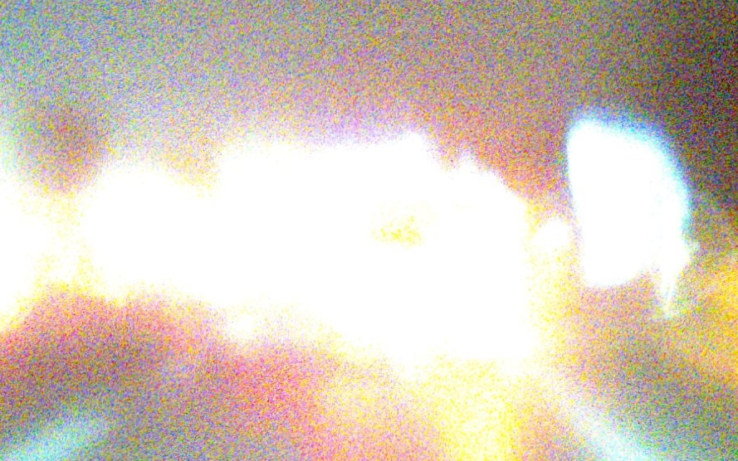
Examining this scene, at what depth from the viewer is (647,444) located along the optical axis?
19.7 metres

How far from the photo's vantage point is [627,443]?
64.3ft

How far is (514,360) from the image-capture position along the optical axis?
26.6m

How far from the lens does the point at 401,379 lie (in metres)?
26.5

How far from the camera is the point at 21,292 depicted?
50111mm

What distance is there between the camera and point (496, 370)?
87.6 ft

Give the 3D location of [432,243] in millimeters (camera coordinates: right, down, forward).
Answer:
(592, 121, 26707)

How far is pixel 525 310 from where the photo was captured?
87.1 feet

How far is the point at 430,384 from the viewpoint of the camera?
2683 centimetres

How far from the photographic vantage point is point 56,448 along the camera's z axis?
1783 cm
